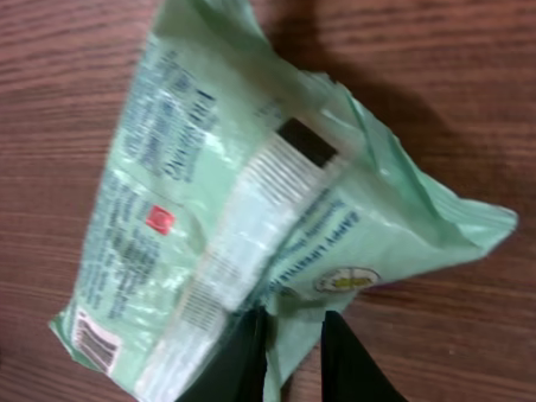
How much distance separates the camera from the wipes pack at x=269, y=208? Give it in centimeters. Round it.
7
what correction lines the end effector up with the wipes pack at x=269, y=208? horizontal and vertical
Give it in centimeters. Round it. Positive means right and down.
(0, -4)
